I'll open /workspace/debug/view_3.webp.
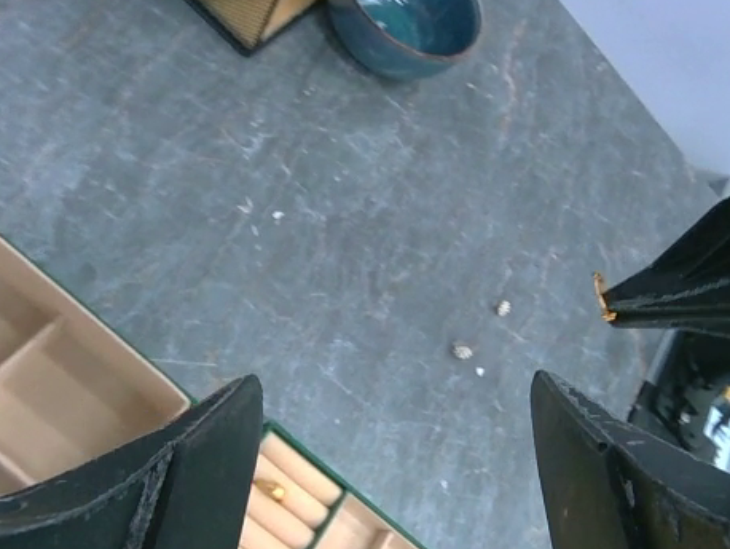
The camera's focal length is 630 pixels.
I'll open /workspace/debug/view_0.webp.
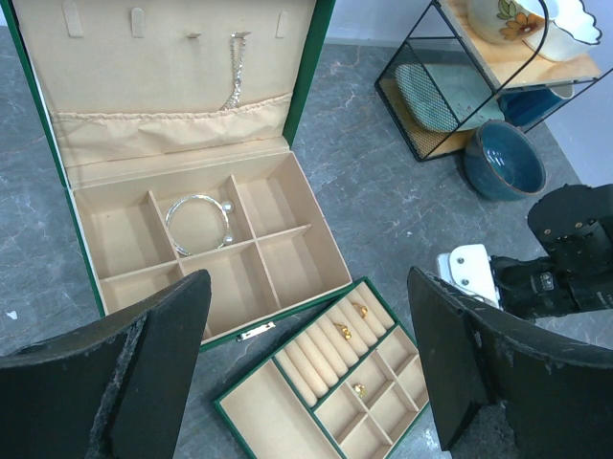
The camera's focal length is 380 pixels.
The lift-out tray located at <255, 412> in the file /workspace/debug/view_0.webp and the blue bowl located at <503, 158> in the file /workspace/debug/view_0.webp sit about 0.57 m from each other.
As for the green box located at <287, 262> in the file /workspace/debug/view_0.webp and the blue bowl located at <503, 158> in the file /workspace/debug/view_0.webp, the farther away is the blue bowl.
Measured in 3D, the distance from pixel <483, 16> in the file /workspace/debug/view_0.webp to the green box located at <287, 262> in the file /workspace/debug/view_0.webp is 0.39 m.
